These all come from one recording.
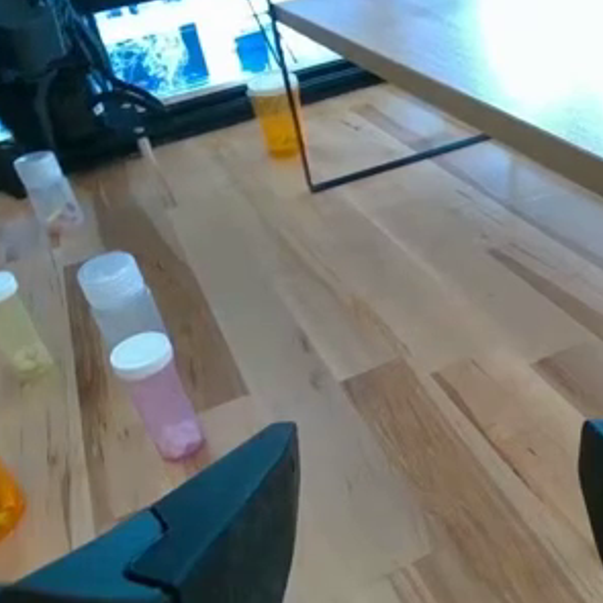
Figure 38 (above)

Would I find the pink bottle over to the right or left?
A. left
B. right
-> A
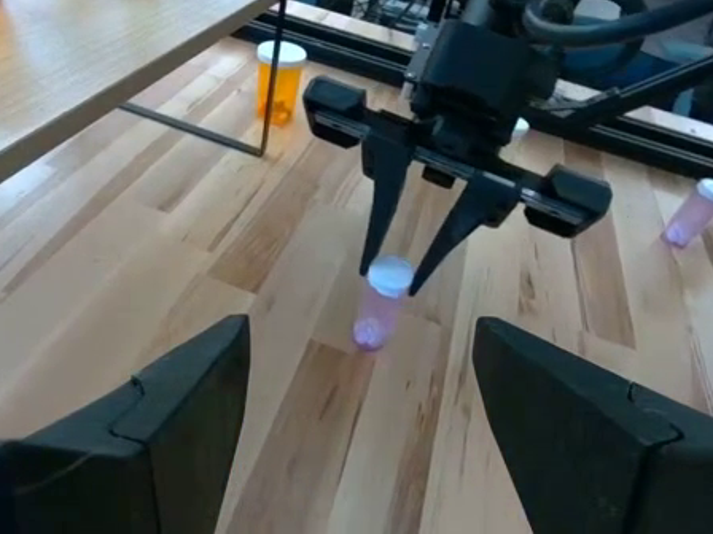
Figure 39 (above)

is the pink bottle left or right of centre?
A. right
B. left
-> A
